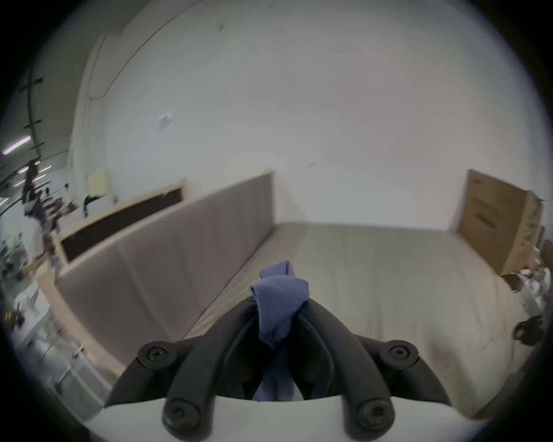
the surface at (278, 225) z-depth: 1199 mm
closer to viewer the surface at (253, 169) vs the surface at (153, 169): The surface at (253, 169)
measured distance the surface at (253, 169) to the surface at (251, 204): 416 mm
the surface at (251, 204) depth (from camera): 801 mm
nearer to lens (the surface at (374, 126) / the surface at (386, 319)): The surface at (386, 319)
